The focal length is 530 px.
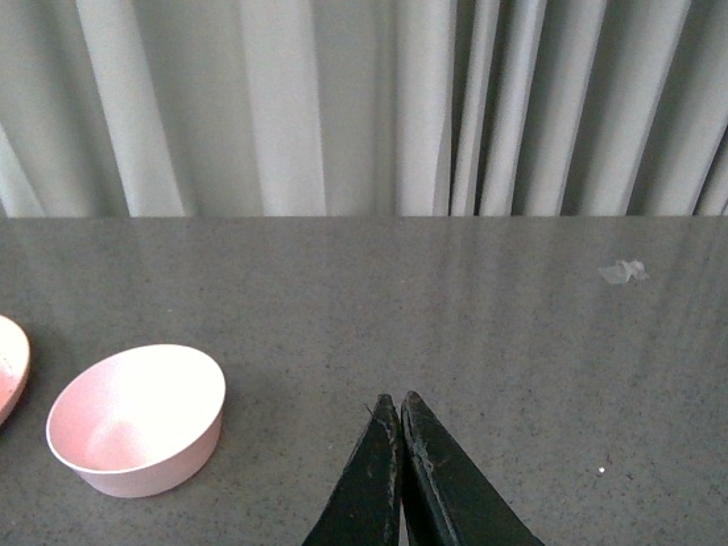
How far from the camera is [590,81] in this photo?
61.9 centimetres

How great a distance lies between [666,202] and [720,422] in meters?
0.39

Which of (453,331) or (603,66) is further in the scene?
(603,66)

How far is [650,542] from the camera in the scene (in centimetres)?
31.7

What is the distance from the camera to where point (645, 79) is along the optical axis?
0.60 m

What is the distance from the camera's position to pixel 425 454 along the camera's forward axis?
0.08 metres

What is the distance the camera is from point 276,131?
2.139 feet

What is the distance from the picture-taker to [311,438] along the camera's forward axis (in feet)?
1.27

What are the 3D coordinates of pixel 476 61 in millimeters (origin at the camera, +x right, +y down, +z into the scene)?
(124, -232, 583)

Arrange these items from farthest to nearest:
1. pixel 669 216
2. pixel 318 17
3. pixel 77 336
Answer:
pixel 669 216 > pixel 318 17 > pixel 77 336

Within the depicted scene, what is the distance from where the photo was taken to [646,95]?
0.61 m

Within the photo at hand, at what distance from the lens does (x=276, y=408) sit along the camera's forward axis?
413mm

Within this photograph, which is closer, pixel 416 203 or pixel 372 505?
pixel 372 505

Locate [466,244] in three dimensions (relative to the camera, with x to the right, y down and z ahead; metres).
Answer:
(0.126, -0.035, 0.654)

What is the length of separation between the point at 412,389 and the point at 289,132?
1.218ft

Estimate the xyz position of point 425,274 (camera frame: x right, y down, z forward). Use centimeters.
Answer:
(6.8, 0.2, 58.9)

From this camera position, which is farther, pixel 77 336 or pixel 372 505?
pixel 77 336

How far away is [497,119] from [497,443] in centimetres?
40.0

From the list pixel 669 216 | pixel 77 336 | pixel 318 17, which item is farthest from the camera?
pixel 669 216

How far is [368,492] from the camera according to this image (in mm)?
71

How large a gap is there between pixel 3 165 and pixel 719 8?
87.2cm

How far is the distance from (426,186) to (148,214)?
38.1 centimetres

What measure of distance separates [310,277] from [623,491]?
1.187ft
